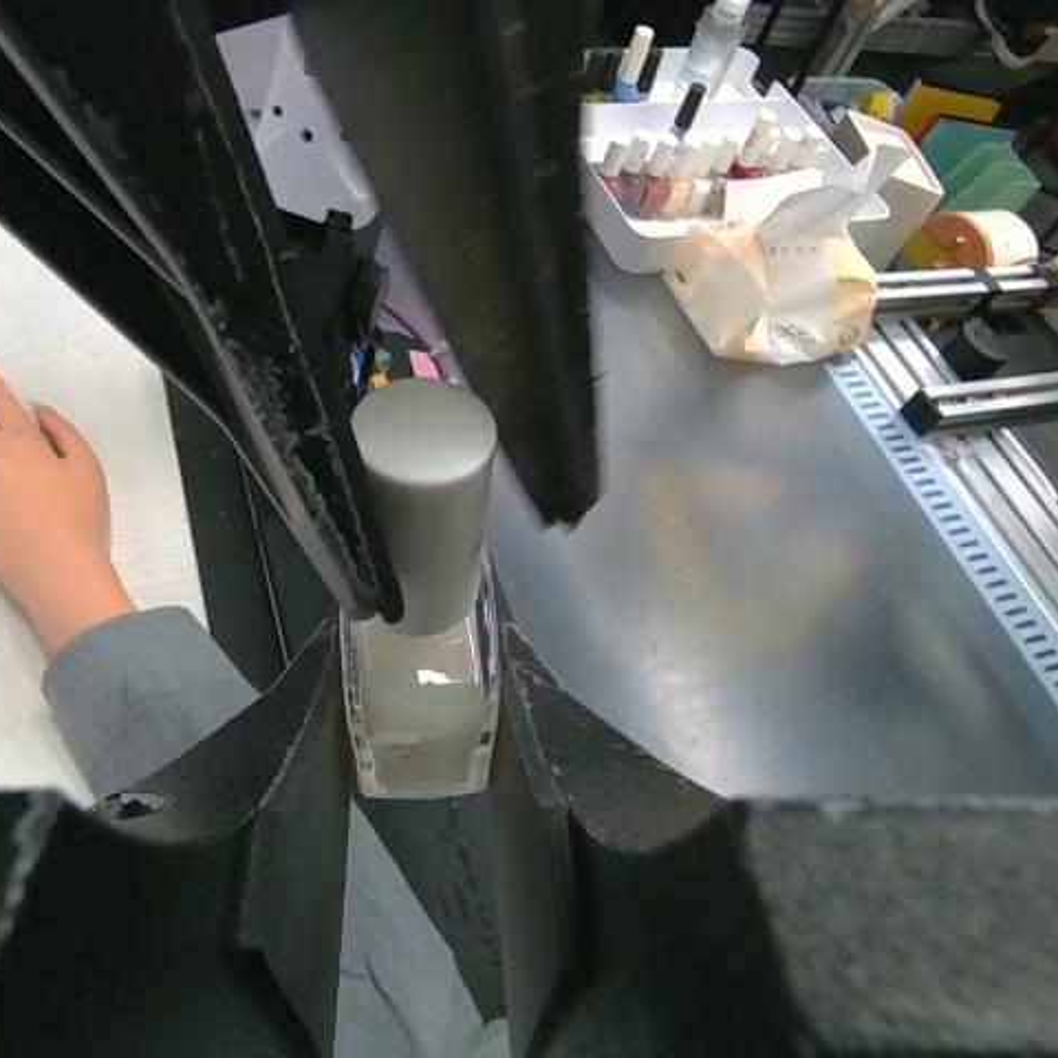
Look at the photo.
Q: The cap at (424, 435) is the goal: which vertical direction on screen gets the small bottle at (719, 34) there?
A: down
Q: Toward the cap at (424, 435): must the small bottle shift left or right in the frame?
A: left
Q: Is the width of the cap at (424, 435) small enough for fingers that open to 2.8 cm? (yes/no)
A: yes
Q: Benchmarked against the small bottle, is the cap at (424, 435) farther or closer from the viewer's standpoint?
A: closer
